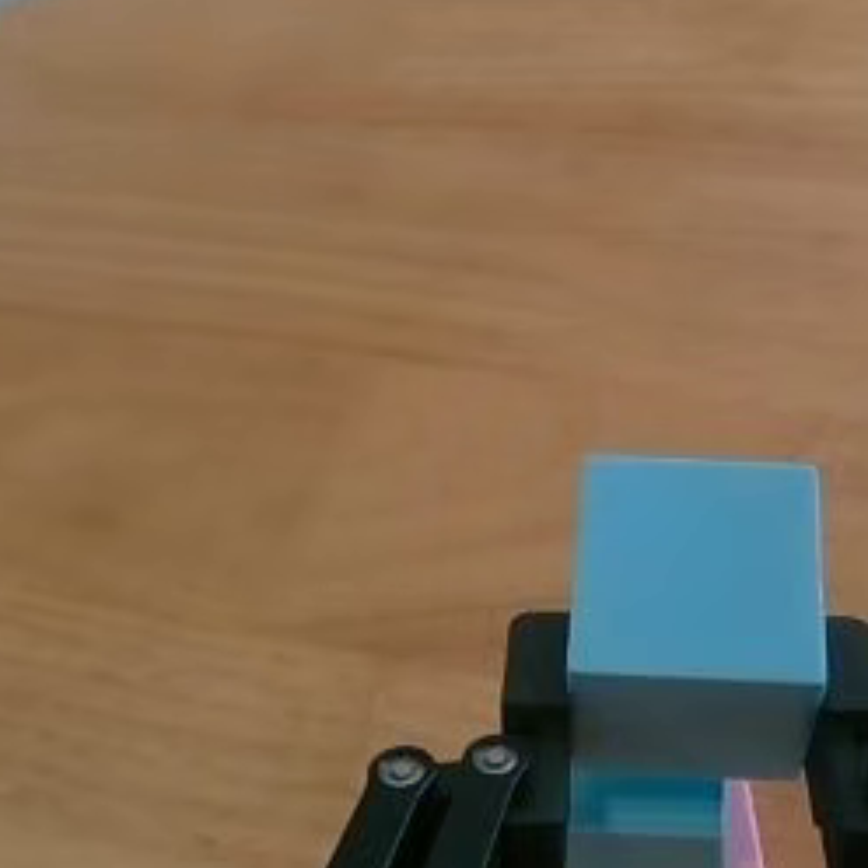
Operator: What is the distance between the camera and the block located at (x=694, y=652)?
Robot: 0.158 m
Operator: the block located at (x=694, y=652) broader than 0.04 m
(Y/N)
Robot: N
